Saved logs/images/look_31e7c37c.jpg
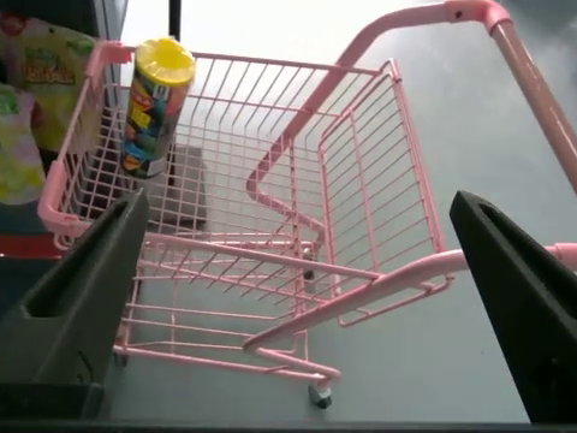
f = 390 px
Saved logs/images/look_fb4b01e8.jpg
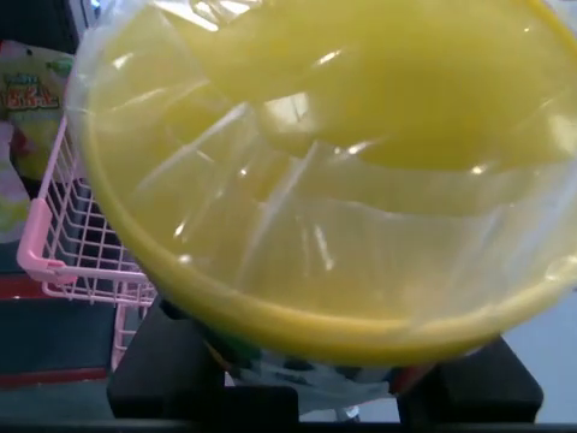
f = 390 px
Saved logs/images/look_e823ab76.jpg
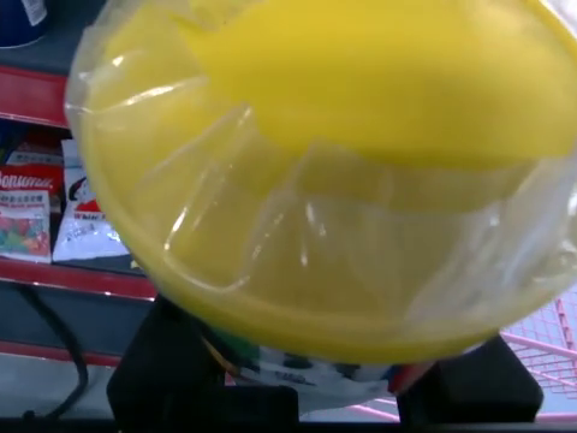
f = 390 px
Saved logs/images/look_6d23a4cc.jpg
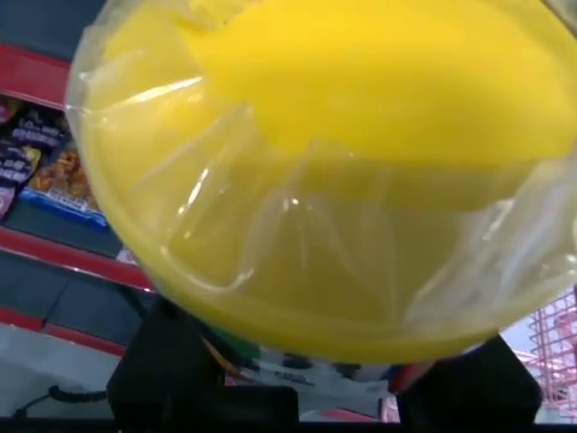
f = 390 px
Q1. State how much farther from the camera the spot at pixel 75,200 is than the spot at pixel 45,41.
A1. Estimated 13.8in.

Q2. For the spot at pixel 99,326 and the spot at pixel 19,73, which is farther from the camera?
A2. The spot at pixel 99,326.

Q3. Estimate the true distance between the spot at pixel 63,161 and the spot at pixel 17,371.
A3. That's roughly 23.9in.

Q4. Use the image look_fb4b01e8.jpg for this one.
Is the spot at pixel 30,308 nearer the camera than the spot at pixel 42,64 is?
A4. No.

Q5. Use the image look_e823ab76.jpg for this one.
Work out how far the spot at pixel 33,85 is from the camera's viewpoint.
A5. I'd say 11.8in.

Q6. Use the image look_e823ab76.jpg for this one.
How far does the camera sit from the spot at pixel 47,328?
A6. The camera is 36.8in from the spot at pixel 47,328.

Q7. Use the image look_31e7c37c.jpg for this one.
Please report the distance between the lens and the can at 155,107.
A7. Roughly 18.4in.

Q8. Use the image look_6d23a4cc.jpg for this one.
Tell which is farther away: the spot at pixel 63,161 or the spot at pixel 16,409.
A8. It would be the spot at pixel 16,409.

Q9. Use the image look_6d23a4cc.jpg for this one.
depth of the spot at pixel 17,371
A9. It's roughly 37.5in from the lens.

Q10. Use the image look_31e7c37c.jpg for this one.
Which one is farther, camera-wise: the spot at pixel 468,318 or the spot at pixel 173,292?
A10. The spot at pixel 468,318 is farther.

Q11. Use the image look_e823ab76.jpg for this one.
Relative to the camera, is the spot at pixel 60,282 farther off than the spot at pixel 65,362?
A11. No.

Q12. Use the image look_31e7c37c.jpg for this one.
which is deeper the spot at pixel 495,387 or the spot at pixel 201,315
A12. The spot at pixel 495,387 is the farther one.

